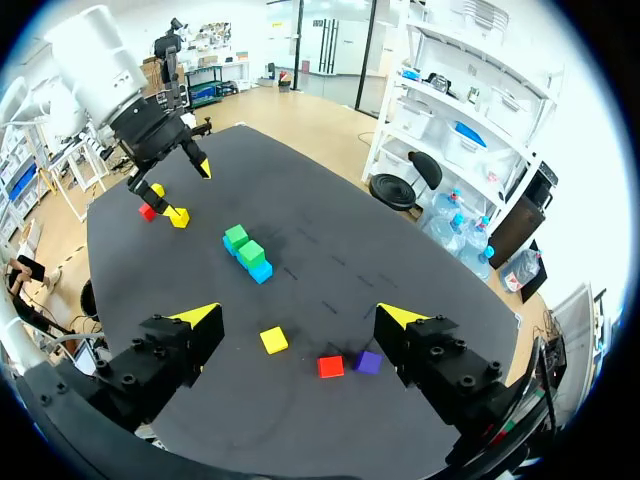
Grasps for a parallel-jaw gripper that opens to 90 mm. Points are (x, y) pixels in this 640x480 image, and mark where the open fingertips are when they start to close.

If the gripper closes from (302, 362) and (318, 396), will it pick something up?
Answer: No

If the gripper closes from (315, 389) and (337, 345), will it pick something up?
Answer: Yes

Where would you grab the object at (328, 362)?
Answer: [[310, 369], [346, 365]]

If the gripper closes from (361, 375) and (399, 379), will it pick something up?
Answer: No

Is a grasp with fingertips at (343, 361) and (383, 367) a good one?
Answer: Yes

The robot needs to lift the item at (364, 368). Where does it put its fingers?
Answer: [[349, 358], [380, 368]]

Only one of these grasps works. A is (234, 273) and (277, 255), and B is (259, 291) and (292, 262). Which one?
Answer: A

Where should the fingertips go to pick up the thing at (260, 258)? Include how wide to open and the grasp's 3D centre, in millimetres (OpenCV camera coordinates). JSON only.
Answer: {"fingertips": [[243, 273], [268, 254]], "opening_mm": 54, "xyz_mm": [-82, 51, 339]}

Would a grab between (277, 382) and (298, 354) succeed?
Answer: No

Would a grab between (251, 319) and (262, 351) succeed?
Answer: No

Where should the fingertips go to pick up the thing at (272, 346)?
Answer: [[259, 348], [290, 336]]

